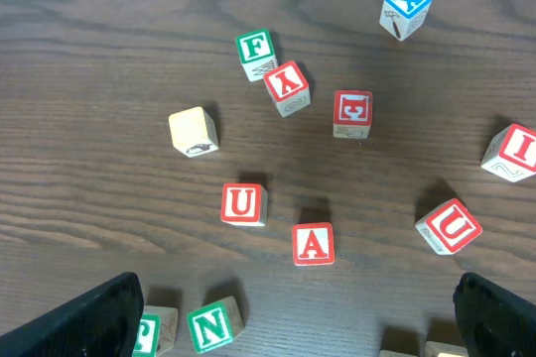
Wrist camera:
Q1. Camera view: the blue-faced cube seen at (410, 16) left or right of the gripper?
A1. Right

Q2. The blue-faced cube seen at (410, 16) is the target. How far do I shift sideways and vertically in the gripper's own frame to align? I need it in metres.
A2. Right: 0.099 metres, then up: 0.077 metres

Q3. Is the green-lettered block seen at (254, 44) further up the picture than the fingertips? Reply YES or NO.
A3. YES

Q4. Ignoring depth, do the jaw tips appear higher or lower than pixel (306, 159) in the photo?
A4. Lower

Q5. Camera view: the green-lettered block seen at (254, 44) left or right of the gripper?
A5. Left

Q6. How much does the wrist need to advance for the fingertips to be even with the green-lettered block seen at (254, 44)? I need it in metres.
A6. 0.236 metres

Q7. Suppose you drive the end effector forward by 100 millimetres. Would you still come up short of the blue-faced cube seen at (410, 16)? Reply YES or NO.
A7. YES

